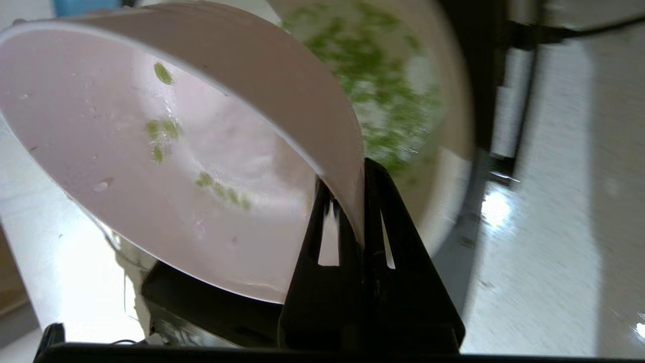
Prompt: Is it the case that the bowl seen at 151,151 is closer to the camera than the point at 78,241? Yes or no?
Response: yes

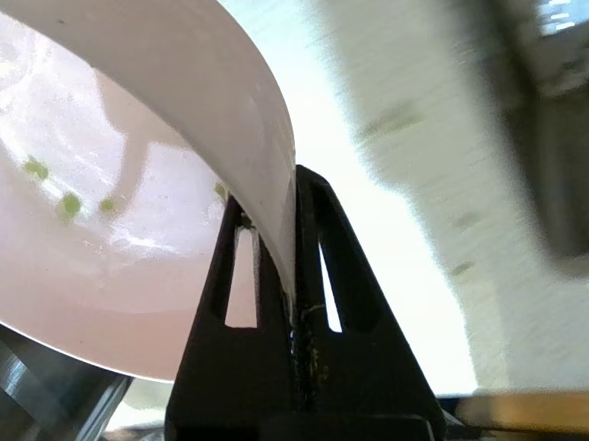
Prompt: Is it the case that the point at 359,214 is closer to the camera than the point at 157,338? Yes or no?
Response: no

